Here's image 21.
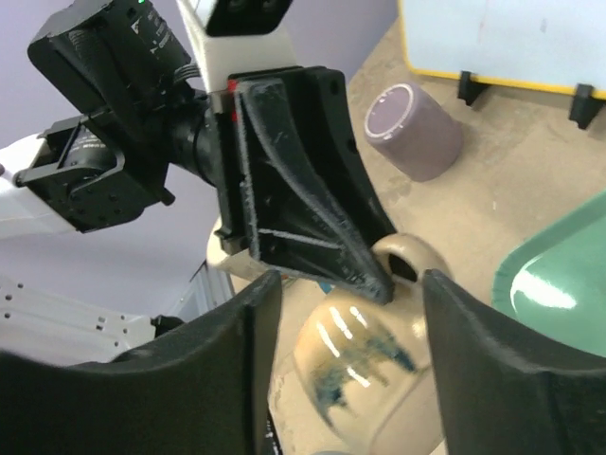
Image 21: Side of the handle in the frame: right.
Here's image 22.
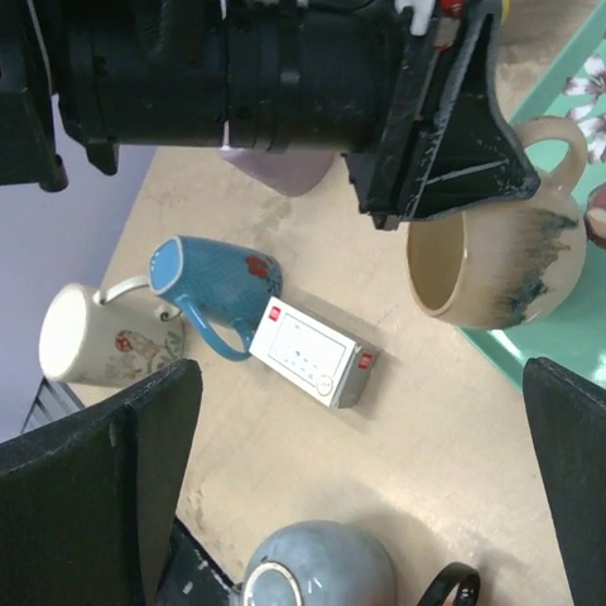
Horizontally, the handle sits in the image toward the right.
